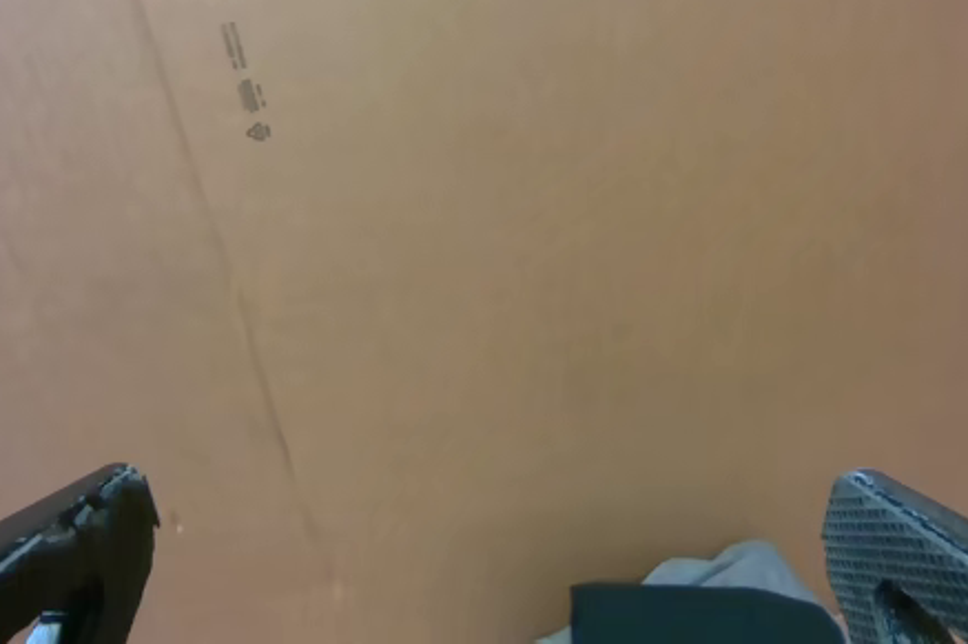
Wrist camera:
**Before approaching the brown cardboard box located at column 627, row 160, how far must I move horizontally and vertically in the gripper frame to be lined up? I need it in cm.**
Right by 9.7 centimeters / down by 8.8 centimeters

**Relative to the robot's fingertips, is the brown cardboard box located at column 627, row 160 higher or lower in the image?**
Higher

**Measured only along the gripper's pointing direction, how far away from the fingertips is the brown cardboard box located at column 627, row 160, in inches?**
16.5 inches

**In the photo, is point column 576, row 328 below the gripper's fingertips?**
No

